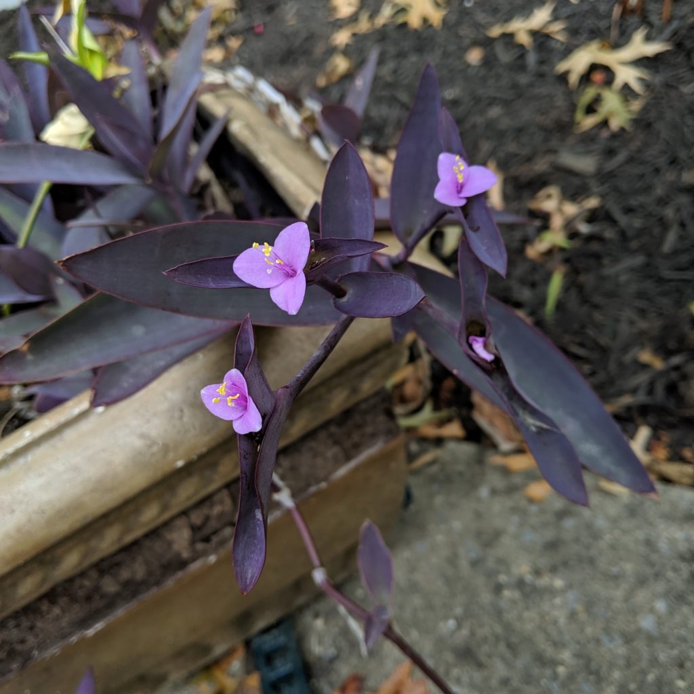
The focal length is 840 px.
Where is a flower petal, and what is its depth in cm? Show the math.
Position in the image: (257, 270)
Opposite edges: (236, 259), (282, 282)
Apparent size = sqrt((282 - 236)**2 + (282 - 259)**2) = 51 px
Actual size ~ 1.7 cm
Distance = focal length * actual size / apparent size = 840 * 1.7 / 51 = 28.0 cm
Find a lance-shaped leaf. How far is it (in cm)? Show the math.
Position in the image: (180, 248)
Opposite edges: (64, 260), (328, 297)
Apparent size = sqrt((328 - 64)**2 + (297 - 260)**2) = 267 px
Actual size ~ 10.4 cm
Distance = focal length * actual size / apparent size = 840 * 10.4 / 267 = 32.7 cm
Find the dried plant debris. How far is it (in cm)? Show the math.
Position in the image: (613, 61)
Opposite edges: (554, 69), (671, 47)
Apparent size = sqrt((671 - 554)**2 + (69 - 47)**2) = 119 px
Actual size ~ 9.3 cm
Distance = focal length * actual size / apparent size = 840 * 9.3 / 119 = 65.6 cm
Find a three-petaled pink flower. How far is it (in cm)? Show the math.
Position in the image: (279, 266)
Opposite edges: (270, 297), (290, 224)
Apparent size = sqrt((290 - 270)**2 + (297 - 224)**2) = 76 px
Actual size ~ 2.5 cm
Distance = focal length * actual size / apparent size = 840 * 2.5 / 76 = 27.6 cm
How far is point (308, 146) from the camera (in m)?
0.534
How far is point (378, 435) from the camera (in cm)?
46.6
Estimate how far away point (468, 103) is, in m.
0.706
